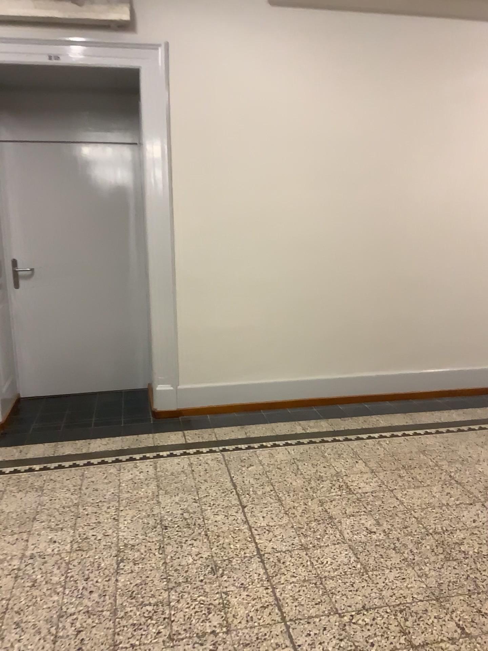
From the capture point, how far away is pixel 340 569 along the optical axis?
2230mm

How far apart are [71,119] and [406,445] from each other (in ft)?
10.8

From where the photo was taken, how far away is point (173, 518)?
2604 mm

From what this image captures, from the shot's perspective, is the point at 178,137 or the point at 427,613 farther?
the point at 178,137

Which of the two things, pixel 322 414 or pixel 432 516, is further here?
pixel 322 414

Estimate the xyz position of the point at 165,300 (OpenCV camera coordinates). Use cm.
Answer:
(-54, -13, 378)

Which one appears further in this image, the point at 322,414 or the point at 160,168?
the point at 322,414

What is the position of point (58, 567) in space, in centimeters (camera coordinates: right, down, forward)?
(-77, 104, 226)

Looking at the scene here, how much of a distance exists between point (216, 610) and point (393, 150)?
3.23 m

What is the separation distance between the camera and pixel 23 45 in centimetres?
328

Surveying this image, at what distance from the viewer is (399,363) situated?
4.28 metres

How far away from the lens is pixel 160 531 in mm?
2500

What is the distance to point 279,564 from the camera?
226 cm

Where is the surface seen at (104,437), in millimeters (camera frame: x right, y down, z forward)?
(-903, 774, 3516)

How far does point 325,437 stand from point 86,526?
5.32ft

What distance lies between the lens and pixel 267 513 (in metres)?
2.64

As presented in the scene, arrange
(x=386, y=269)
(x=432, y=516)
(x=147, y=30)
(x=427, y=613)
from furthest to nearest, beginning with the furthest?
(x=386, y=269) → (x=147, y=30) → (x=432, y=516) → (x=427, y=613)

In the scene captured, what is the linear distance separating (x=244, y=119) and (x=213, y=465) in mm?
2270

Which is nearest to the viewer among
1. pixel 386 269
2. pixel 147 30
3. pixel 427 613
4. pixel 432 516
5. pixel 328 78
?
pixel 427 613

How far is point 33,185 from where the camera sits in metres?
4.06

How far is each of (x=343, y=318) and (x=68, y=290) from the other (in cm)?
216

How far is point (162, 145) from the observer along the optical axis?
11.8 ft

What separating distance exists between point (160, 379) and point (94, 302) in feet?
3.10
